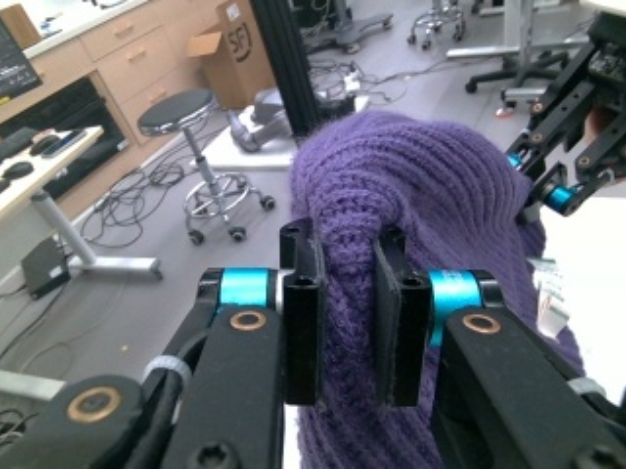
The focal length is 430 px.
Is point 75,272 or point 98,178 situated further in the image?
point 98,178

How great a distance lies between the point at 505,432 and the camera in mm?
52

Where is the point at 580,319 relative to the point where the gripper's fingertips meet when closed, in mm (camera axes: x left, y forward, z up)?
(-274, 339, -82)

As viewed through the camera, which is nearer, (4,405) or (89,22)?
(4,405)

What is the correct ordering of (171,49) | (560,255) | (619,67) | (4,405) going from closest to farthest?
(619,67) → (560,255) → (4,405) → (171,49)

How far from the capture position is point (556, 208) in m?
0.259

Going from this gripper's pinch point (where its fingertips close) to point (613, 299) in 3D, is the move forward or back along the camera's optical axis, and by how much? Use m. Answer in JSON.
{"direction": "forward", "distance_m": 0.346}

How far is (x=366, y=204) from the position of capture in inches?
4.01

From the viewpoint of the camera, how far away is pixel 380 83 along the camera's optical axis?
264.5 centimetres

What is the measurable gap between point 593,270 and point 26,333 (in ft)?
6.458

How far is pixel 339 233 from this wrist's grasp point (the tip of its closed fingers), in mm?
19

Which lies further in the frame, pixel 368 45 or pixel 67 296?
pixel 368 45

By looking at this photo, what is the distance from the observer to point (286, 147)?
7.360 ft

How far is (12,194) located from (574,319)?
136.4 centimetres

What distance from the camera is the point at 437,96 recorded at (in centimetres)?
230.8

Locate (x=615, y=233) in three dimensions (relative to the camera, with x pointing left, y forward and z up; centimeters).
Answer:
(-37.4, 53.6, 0.1)

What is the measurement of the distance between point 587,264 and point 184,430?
1.842ft

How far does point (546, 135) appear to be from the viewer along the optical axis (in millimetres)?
272

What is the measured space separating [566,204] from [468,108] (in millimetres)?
2056

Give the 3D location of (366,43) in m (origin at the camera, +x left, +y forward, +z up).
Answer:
(-0.409, 3.256, 1.460)

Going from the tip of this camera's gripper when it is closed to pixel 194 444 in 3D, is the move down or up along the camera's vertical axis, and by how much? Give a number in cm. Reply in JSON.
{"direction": "down", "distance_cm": 1.6}

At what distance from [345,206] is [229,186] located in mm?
1926

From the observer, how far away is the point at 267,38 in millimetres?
1240

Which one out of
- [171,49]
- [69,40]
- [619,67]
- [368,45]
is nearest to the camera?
[619,67]

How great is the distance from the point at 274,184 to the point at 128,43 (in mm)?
1370

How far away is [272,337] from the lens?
0.068m

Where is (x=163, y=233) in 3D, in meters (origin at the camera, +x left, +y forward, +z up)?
(0.713, 1.997, 0.005)
